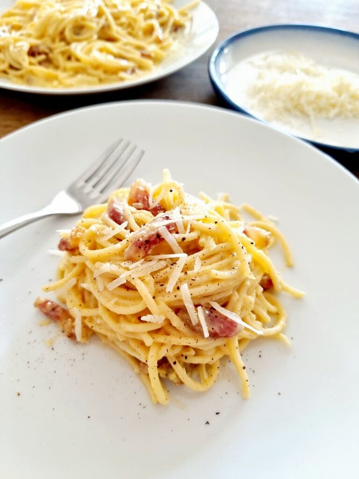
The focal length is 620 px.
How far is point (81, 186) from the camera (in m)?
0.36
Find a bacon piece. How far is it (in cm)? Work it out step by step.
Location: (215, 324)
Opposite edges: (180, 315), (241, 330)
Apparent size = √((241 − 180)² + (330 − 315)²) = 63 px
True size ≈ 3.0 cm
Depth = focal length × true size / apparent size = 620 × 3.0 / 63 = 29.5 cm
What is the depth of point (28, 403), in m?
0.28
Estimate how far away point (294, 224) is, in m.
0.35
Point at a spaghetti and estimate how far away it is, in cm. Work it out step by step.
Location: (171, 283)
Opposite edges: (60, 264), (299, 296)
Apparent size = √((299 − 60)² + (296 − 264)²) = 241 px
True size ≈ 12.0 cm
Depth = focal length × true size / apparent size = 620 × 12.0 / 241 = 30.9 cm
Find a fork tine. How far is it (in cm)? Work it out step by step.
Location: (97, 163)
Opposite edges: (73, 184), (122, 139)
Apparent size = √((122 − 73)² + (184 − 139)²) = 67 px
True size ≈ 4.0 cm
Depth = focal length × true size / apparent size = 620 × 4.0 / 67 = 37.0 cm
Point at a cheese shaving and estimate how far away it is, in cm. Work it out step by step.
Location: (233, 317)
Opposite edges: (209, 301), (262, 334)
Apparent size = √((262 − 209)² + (334 − 301)²) = 62 px
True size ≈ 3.0 cm
Depth = focal length × true size / apparent size = 620 × 3.0 / 62 = 30.0 cm
